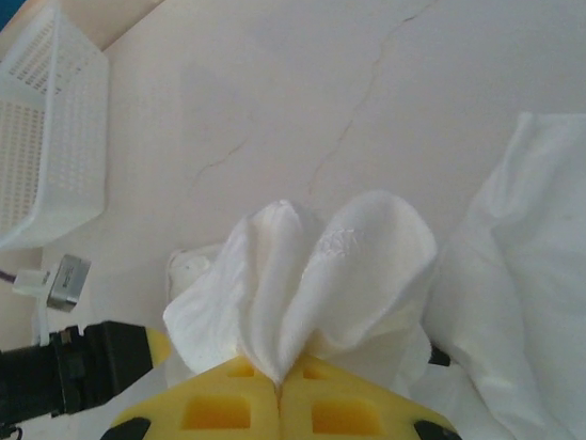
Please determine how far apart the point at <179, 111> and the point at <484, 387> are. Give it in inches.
Approx. 17in
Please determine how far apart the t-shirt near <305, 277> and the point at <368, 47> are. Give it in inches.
Approx. 12in
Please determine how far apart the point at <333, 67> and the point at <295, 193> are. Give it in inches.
Approx. 5in
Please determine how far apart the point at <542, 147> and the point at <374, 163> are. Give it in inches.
Approx. 4in
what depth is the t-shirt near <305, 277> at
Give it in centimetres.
Approx. 10cm
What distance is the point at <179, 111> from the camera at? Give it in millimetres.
Approx. 515mm
